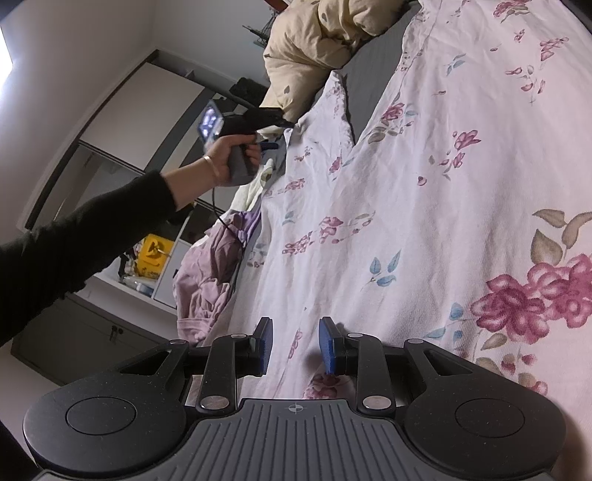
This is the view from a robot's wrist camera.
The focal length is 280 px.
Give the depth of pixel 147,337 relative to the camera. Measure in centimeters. 212.6 cm
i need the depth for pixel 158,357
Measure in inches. 2.9 in
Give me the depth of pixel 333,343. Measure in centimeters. 9.8 cm
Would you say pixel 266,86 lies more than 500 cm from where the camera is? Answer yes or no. no
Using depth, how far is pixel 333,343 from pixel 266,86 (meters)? 2.702 m
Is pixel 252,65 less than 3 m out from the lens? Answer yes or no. yes
